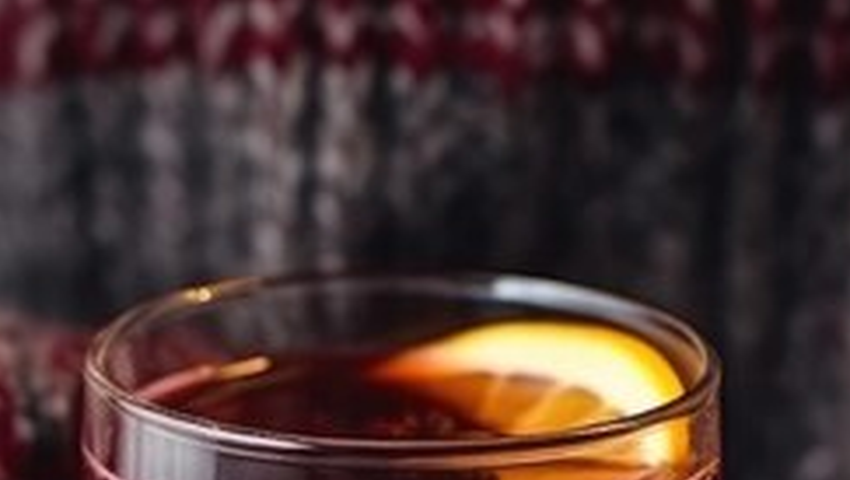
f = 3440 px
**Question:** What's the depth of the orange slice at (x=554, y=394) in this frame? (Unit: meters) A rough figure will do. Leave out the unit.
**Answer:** 0.45

